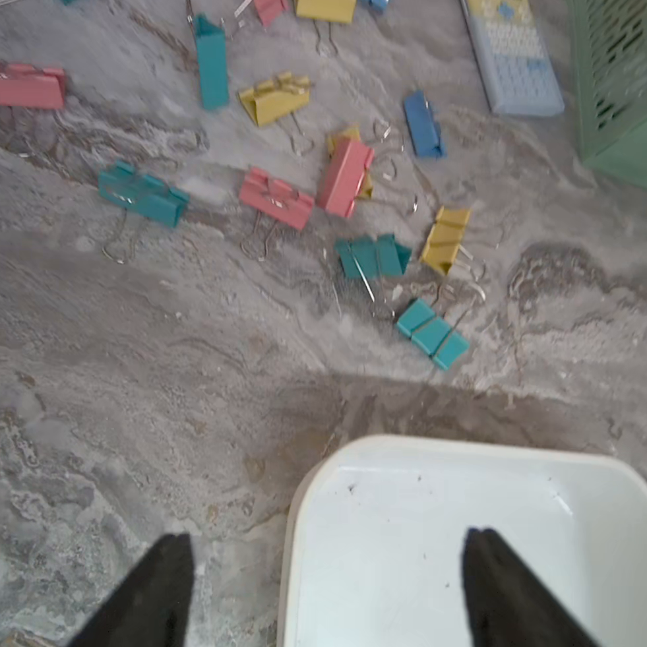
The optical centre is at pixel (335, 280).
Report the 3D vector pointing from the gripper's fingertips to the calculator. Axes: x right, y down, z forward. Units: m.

[0.181, -0.236, 0.320]

